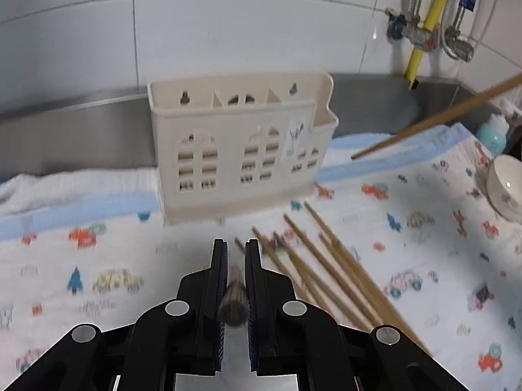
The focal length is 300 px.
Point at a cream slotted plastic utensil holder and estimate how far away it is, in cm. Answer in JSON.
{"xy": [242, 154], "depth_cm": 28.8}
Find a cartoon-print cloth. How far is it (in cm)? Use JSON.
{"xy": [38, 287], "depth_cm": 24.1}
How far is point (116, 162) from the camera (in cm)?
35.2
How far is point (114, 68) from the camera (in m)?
0.308
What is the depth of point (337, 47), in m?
0.394
